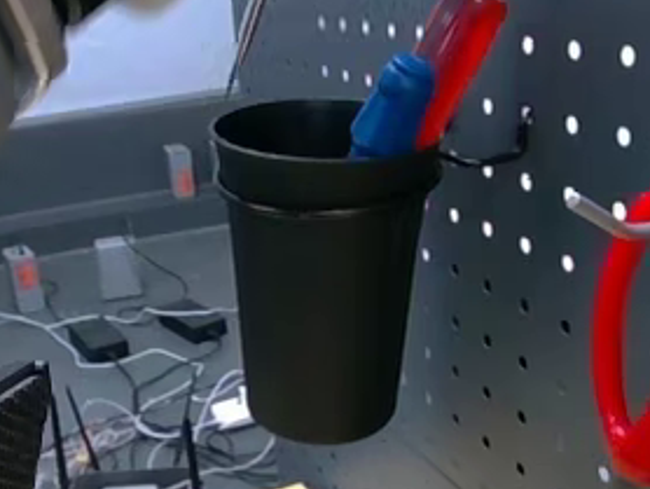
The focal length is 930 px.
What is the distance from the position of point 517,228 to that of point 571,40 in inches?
2.80

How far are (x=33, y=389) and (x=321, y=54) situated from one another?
38.6 centimetres

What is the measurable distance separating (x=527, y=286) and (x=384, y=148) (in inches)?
3.29

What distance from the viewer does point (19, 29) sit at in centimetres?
19.5

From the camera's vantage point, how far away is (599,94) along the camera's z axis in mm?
284

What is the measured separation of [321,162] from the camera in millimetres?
285

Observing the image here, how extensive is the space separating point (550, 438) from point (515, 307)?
1.96 inches

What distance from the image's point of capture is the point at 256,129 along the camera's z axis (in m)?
0.339

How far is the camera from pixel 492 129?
33.7 centimetres

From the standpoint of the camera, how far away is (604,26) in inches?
10.94

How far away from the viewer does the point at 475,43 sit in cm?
29.4

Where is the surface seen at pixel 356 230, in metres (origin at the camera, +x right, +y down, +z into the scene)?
(0.010, -0.004, 0.295)

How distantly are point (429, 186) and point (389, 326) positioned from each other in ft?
0.168

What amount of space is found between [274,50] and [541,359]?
0.849 ft

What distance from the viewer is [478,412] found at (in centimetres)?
38.6

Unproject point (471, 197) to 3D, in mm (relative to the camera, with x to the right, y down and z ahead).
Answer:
(56, -17, 359)

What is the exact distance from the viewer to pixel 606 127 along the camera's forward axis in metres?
0.283

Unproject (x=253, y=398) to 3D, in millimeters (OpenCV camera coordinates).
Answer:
(-27, 59, 343)
